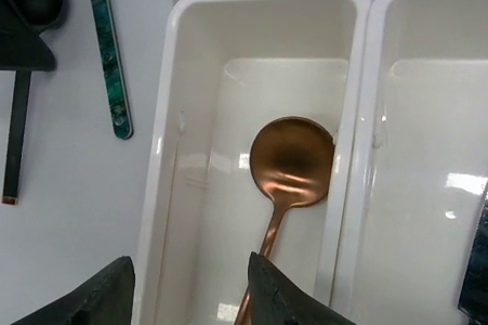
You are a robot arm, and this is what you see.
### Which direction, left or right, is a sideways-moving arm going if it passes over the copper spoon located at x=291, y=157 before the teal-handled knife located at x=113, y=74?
left

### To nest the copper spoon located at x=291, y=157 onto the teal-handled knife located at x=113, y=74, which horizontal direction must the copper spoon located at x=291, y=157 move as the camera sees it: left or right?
left

